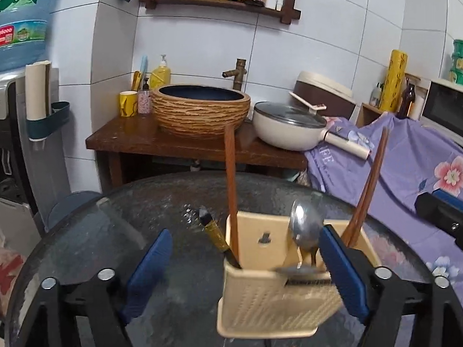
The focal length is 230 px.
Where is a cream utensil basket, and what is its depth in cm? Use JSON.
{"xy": [257, 305], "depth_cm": 17.7}
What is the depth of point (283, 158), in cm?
75.4
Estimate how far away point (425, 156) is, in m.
0.692
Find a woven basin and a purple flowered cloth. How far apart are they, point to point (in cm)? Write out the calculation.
Woven basin: at (186, 109), depth ≈ 67.4 cm
Purple flowered cloth: at (421, 161), depth ≈ 70.4 cm
Offset across the image ≈ 90.2 cm
Depth offset = 70.4 − 67.4 = 3.0 cm
Straight-line distance = √(offset across the image² + depth offset²) = √(90.2² + 3.0²) = 90.2 cm
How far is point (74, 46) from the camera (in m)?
0.529
